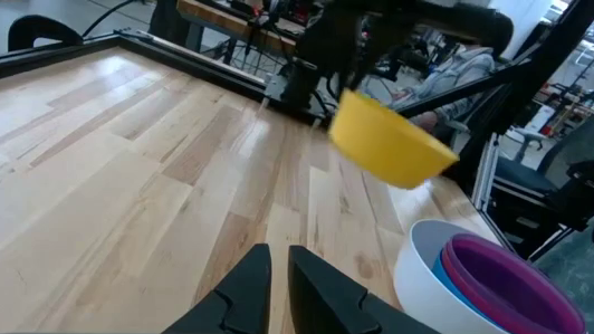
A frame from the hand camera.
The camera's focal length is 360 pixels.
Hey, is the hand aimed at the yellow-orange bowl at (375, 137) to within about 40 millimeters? No
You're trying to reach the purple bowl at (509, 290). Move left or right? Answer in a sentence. With respect to the fingers, the purple bowl at (509, 290) is located on the right.
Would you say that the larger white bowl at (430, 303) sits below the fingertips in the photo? Yes.
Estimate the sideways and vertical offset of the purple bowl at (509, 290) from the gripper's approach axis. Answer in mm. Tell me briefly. It's 250 millimeters to the right and 147 millimeters down.
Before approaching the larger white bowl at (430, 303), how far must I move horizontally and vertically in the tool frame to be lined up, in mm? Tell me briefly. You'd move 137 millimeters to the right and 120 millimeters down.
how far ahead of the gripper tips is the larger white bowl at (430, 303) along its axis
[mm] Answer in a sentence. Along the tool axis, the larger white bowl at (430, 303) sits beyond the tool tip by 152 millimeters.
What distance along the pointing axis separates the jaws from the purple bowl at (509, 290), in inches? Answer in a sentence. The forward distance from the fingertips along the approach axis to the purple bowl at (509, 290) is 8.3 inches.
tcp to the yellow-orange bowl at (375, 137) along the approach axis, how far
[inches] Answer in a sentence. The fingertips would come level with the yellow-orange bowl at (375, 137) after a forward move of 8.2 inches.
